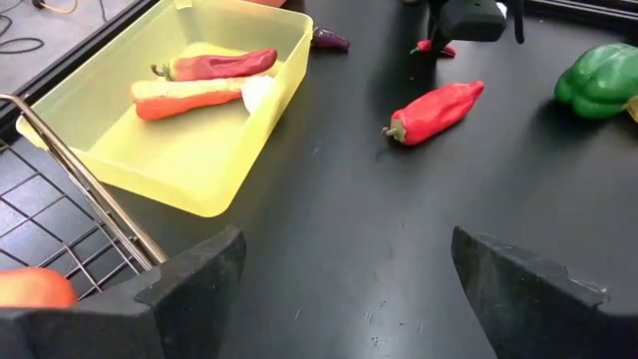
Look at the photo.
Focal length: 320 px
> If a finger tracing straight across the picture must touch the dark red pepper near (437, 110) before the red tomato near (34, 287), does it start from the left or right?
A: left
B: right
B: right
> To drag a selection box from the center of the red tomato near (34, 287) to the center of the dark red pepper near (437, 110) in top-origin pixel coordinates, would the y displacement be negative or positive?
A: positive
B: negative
B: negative
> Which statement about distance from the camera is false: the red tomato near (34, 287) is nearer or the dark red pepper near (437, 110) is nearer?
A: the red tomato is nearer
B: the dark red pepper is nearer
B: the dark red pepper is nearer
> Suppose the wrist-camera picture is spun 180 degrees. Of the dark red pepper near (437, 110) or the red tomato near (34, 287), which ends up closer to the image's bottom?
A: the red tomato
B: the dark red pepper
B: the dark red pepper
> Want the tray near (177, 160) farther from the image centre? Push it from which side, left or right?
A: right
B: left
A: right
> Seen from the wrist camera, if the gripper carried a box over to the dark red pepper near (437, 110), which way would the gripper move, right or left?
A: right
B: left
A: right
